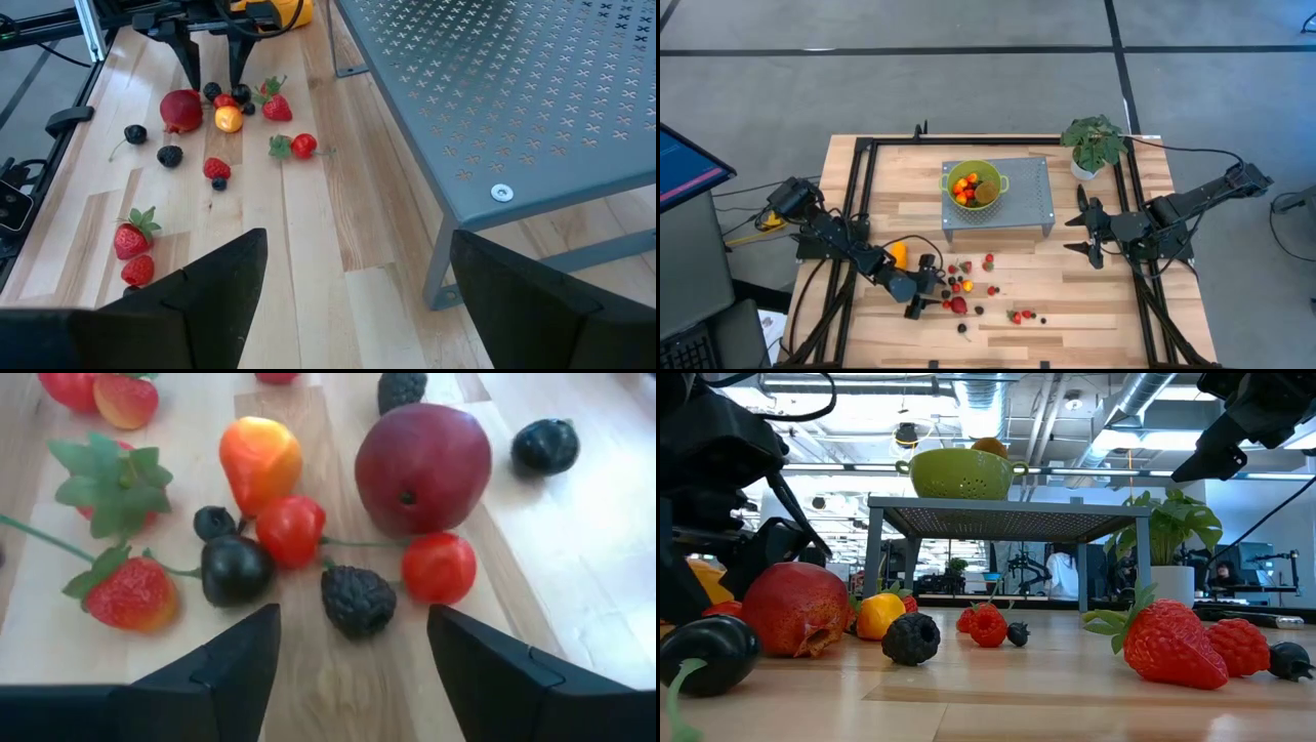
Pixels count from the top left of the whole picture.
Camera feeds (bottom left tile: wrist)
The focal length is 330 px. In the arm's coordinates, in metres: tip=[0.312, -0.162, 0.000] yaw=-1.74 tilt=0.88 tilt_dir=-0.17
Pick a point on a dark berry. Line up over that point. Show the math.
Dark berry: pixel (357, 598)
Going straight down, the gripper lands at: (361, 618)
Offset right in the picture ≈ -0.001 m
Offset up in the picture ≈ 0.004 m
Picture right, in the arm's axes = (cos(yaw), sin(yaw)) = (cos(-1.74), sin(-1.74)) = (-0.168, -0.986)
Picture up, in the arm's axes = (-sin(yaw), cos(yaw)) = (0.986, -0.168)
Move = offset right * picture right + offset up * picture up = -0.001 * (-0.168, -0.986) + 0.004 * (0.986, -0.168) = (0.004, 0.000) m
New position = tip + move = (0.312, -0.162) + (0.004, 0.000) = (0.316, -0.162) m
Distance to move = sqrt(0.004^2 + 0.000^2) = 0.004 m
Already lined up (within 0.02 m)? 0.004 < 0.02, so yes
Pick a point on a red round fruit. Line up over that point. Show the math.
Red round fruit: pixel (422, 452)
Going straight down, the gripper lands at: (361, 618)
Offset right in the picture ≈ 0.020 m
Offset up in the picture ≈ 0.044 m
Picture right, in the arm's axes = (cos(yaw), sin(yaw)) = (cos(-1.74), sin(-1.74)) = (-0.168, -0.986)
Picture up, in the arm's axes = (-sin(yaw), cos(yaw)) = (0.986, -0.168)
Move = offset right * picture right + offset up * picture up = 0.020 * (-0.168, -0.986) + 0.044 * (0.986, -0.168) = (0.040, -0.027) m
New position = tip + move = (0.312, -0.162) + (0.040, -0.027) = (0.352, -0.189) m
Distance to move = sqrt(0.040^2 + (-0.027)^2) = 0.048 m
Already lined up (within 0.02 m)? 0.048 >= 0.02, so no
